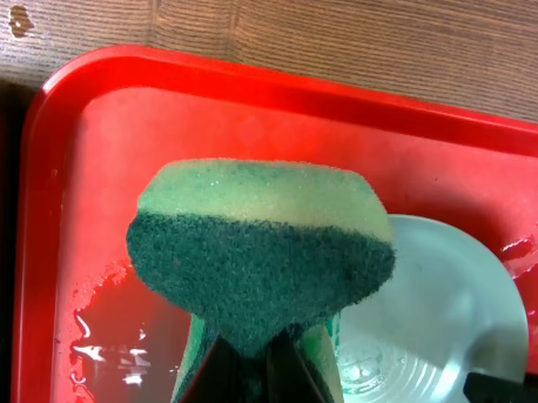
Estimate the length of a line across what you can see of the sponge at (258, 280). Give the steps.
True size ≈ 4.1 cm
Edge pixels: (254, 362), (266, 162)
Size in the image = √((266 - 254)² + (362 - 162)²) = 200 px
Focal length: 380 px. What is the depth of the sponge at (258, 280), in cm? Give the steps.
Depth = focal length × true size / size in the image = 380 × 4.1 / 200 = 7.8 cm
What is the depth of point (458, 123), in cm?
18.7
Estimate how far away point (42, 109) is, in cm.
15.7
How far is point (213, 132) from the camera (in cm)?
18.4
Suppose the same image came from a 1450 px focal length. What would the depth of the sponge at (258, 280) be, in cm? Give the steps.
Depth = focal length × true size / size in the image = 1450 × 4.1 / 200 = 29.7 cm
